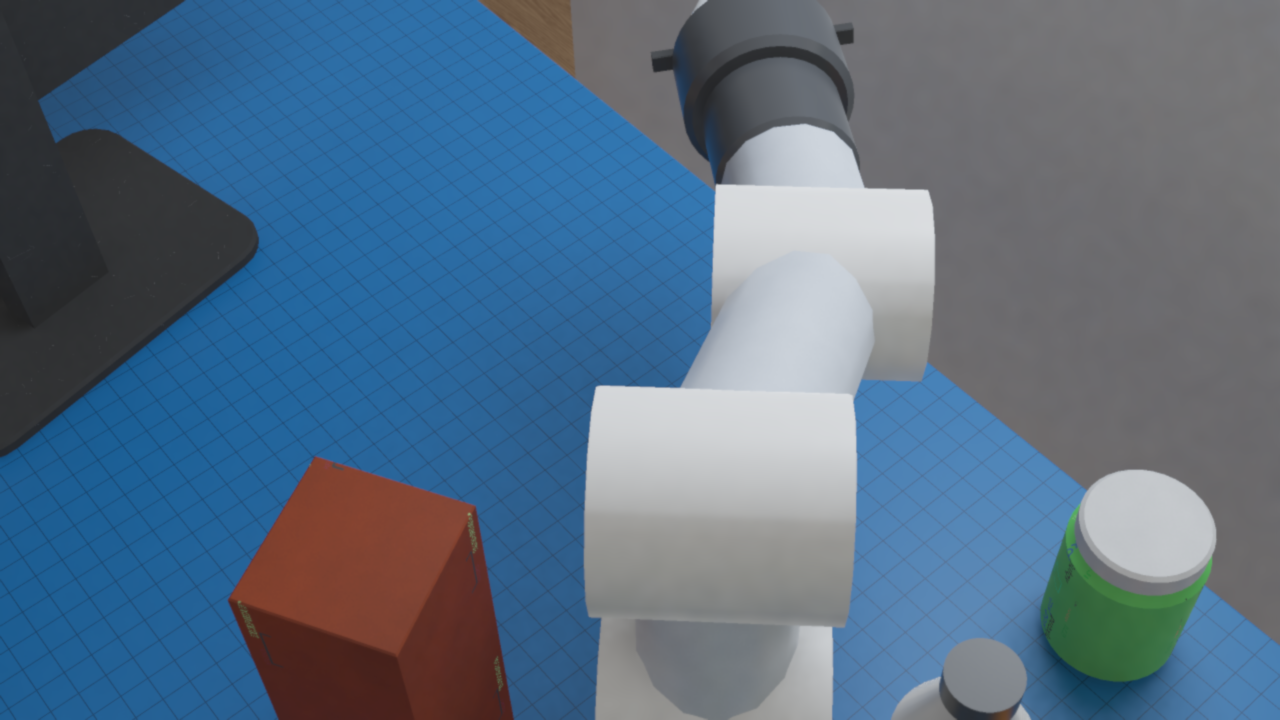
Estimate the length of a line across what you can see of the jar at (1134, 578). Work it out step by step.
Real size: about 6.4 cm
Opposite edges: (1061, 544), (1193, 606)
Size in the image = sqrt((1193 - 1061)^2 + (606 - 544)^2) = 146 px
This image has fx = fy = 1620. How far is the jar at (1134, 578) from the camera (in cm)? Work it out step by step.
Depth = focal length * real size / size in the image = 1620 * 6.4 / 146 = 71.0 cm
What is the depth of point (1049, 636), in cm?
79.5
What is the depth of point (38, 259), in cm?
91.0
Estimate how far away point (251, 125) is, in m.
1.052
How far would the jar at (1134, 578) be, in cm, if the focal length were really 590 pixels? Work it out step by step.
Depth = focal length * real size / size in the image = 590 * 6.4 / 146 = 25.9 cm
